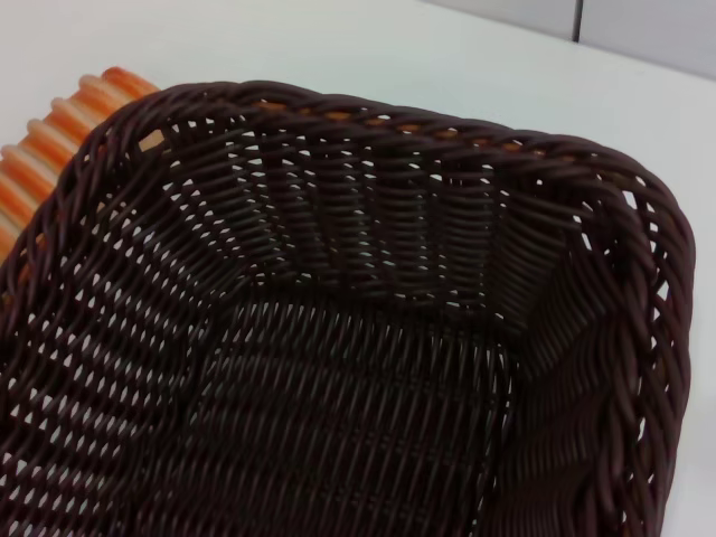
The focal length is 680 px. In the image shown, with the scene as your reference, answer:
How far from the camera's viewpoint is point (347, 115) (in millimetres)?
231

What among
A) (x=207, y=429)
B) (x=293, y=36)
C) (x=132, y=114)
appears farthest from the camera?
(x=293, y=36)

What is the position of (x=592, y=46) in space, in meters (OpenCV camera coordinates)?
(0.119, -0.118, 0.360)

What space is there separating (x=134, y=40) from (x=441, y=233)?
0.282 metres

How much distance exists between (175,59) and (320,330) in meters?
0.215

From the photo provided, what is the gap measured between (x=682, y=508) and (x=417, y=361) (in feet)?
0.366

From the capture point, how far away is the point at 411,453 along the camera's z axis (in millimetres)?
268

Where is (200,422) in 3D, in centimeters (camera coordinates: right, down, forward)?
(-7.0, 6.4, 28.8)

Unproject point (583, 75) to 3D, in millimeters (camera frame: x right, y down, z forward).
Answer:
(113, -101, 355)

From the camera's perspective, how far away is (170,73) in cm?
40.9

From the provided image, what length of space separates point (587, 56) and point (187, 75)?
22.8 cm

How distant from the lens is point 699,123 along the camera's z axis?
329 mm

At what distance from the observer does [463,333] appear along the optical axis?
29.0cm

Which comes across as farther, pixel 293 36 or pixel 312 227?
pixel 293 36

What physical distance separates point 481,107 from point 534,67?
37mm

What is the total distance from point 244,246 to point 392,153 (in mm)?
92

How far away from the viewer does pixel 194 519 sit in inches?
10.52

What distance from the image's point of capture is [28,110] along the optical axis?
16.29 inches

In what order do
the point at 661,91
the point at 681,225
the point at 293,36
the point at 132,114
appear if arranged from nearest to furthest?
the point at 681,225 < the point at 132,114 < the point at 661,91 < the point at 293,36

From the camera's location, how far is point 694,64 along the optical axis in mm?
335

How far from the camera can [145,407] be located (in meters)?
0.282

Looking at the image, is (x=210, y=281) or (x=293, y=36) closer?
(x=210, y=281)

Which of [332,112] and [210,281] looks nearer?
[332,112]
